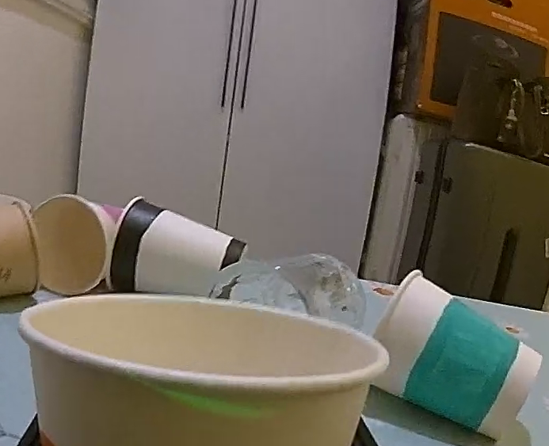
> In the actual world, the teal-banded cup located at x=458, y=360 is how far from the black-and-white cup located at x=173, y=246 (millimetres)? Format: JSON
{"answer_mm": 206}
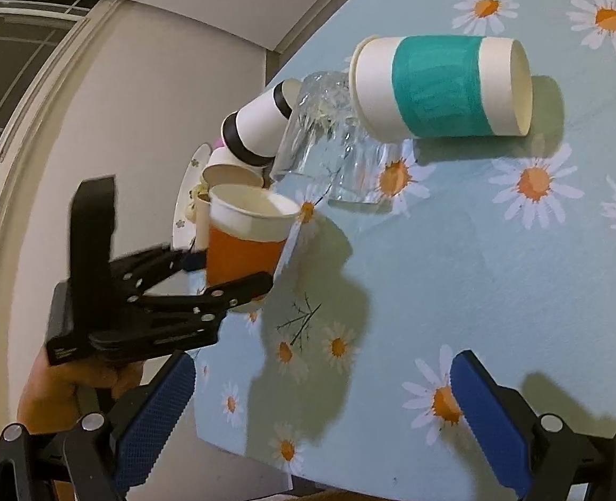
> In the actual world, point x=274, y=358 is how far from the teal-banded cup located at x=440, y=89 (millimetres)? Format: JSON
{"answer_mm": 277}
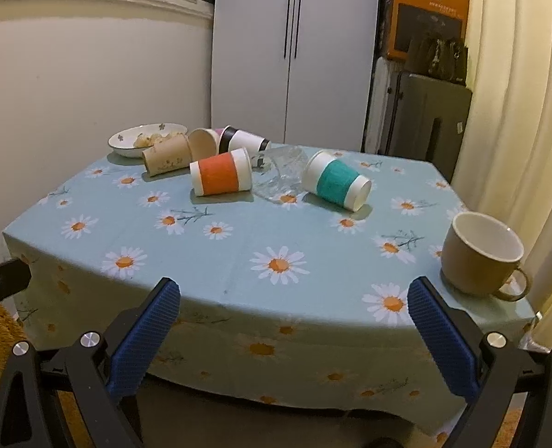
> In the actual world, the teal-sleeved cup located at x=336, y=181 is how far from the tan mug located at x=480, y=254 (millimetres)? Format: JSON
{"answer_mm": 233}
